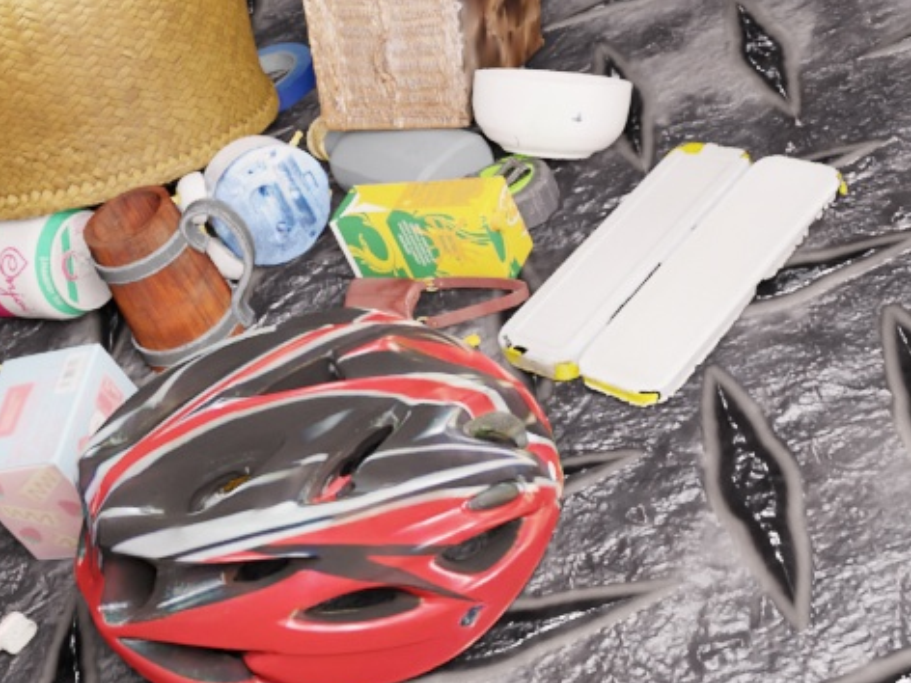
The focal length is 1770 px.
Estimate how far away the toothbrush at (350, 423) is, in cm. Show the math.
Opposite edges: (188, 451), (499, 366)
True size parallel to the image plane ~ 19.6 cm
Apparent size = sqrt((499 - 188)**2 + (451 - 366)**2) = 322 px
Depth = focal length * true size / apparent size = 1770 * 19.6 / 322 = 107.7 cm
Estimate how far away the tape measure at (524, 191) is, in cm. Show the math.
Opposite edges: (496, 159), (550, 219)
True size parallel to the image plane ~ 5.4 cm
Apparent size = sqrt((550 - 496)**2 + (219 - 159)**2) = 81 px
Depth = focal length * true size / apparent size = 1770 * 5.4 / 81 = 118.0 cm
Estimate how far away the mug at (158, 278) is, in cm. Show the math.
Opposite edges: (139, 187), (217, 344)
True size parallel to the image plane ~ 11.9 cm
Apparent size = sqrt((217 - 139)**2 + (344 - 187)**2) = 175 px
Depth = focal length * true size / apparent size = 1770 * 11.9 / 175 = 120.4 cm
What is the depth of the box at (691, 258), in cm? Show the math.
Opposite edges: (781, 155), (567, 380)
True size parallel to the image plane ~ 18.6 cm
Apparent size = sqrt((781 - 567)**2 + (380 - 155)**2) = 311 px
Depth = focal length * true size / apparent size = 1770 * 18.6 / 311 = 105.9 cm
